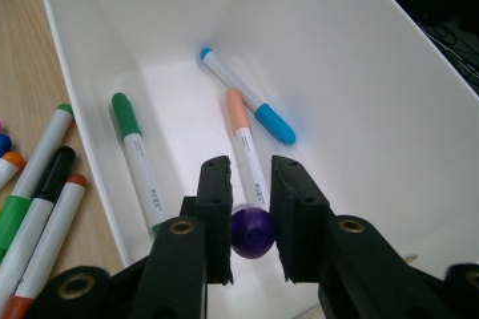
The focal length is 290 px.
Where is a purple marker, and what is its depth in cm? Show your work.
Position in the image: (250, 233)
Edge pixels: (252, 206), (252, 258)
Apparent size = 258 - 206 = 52 px
Real size ~ 1.6 cm
Depth = focal length * real size / apparent size = 290 * 1.6 / 52 = 8.9 cm
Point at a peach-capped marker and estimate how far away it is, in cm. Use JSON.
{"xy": [246, 141], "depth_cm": 26.2}
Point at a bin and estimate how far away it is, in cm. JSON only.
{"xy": [375, 120], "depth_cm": 20.3}
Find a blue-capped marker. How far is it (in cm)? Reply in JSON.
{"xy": [250, 100], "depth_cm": 28.7}
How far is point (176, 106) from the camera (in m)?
0.279
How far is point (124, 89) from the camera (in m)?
0.273
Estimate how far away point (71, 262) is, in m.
0.210
